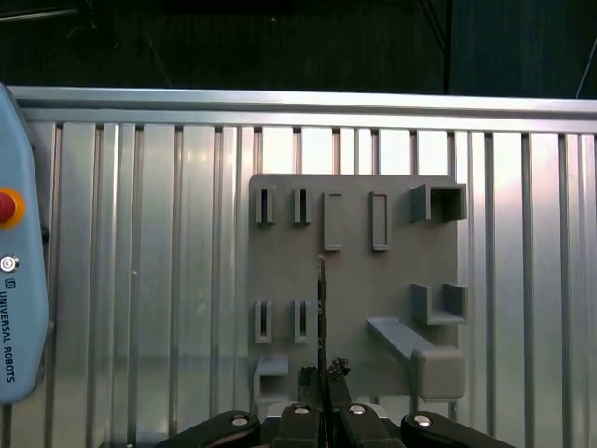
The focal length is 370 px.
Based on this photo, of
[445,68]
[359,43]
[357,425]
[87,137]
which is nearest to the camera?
[357,425]

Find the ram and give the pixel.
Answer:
(323, 300)

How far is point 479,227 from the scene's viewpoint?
1.231 feet

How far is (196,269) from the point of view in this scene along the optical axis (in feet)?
1.188

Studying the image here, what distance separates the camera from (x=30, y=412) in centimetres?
35.1

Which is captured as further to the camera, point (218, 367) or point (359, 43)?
point (359, 43)

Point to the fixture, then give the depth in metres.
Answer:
(374, 280), 0.362 metres

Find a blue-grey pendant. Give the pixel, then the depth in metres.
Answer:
(19,280), 0.321 metres

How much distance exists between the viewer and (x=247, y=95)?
14.58 inches

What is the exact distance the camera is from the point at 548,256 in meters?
0.376

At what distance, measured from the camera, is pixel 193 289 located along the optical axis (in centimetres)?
36.2

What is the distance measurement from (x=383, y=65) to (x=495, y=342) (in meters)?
1.048

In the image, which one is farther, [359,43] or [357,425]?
[359,43]

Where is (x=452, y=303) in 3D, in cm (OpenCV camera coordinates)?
(14.5, 7.0, 34.2)

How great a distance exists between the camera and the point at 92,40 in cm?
116.0

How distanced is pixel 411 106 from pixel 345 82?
0.879 meters

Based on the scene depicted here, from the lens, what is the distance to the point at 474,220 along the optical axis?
0.375m

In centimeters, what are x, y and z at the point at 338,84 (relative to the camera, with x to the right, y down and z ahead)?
(13.1, -46.3, 118.2)

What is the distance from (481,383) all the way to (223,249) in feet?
0.955

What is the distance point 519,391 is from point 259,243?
30.0cm
